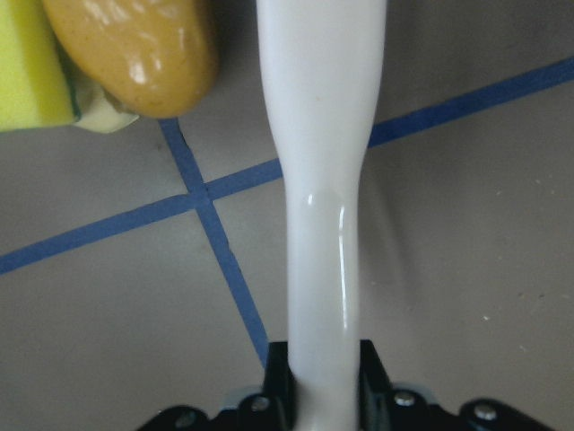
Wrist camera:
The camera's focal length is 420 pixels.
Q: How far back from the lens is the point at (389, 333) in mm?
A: 231 mm
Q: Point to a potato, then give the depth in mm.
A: (134, 55), 144 mm
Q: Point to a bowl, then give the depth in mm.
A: not in this picture
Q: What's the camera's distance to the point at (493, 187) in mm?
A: 204 mm
